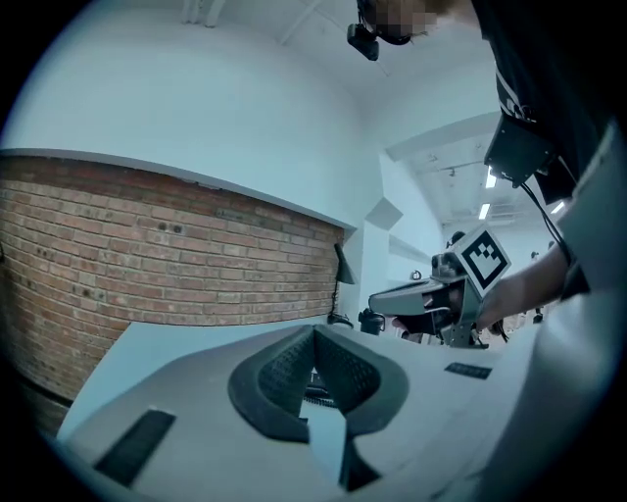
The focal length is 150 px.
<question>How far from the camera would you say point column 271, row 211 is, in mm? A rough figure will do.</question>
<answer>821</answer>
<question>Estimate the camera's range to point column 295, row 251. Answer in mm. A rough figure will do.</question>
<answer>907</answer>
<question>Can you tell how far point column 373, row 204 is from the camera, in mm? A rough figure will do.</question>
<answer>985</answer>
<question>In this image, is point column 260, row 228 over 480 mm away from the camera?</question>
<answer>Yes</answer>
